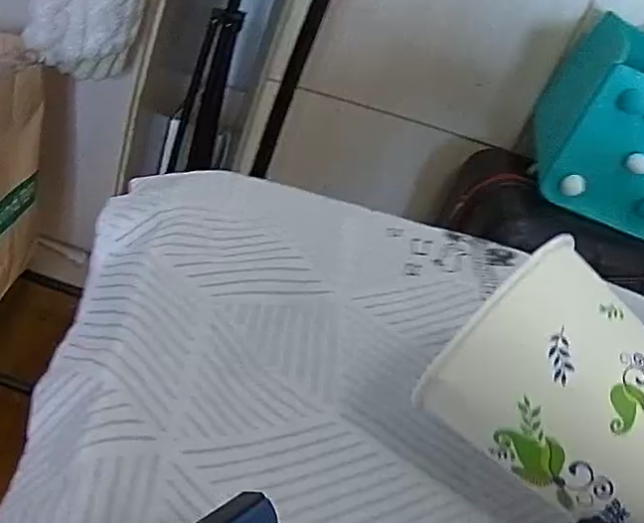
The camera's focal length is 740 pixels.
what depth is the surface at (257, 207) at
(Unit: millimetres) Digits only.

313

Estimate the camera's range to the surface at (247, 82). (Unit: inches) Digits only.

44.9

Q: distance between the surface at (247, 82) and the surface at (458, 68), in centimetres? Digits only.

37.3

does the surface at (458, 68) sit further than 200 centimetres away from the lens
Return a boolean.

False

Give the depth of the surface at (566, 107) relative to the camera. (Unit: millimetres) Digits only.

801

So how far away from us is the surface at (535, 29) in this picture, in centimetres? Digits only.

87.1

